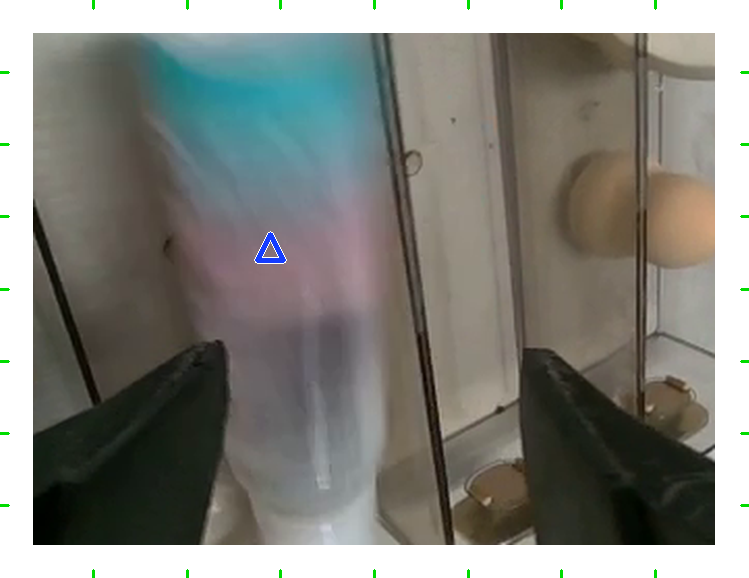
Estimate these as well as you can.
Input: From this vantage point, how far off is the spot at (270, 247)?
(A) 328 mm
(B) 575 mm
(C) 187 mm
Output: C
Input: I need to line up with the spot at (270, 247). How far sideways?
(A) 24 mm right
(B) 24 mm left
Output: B
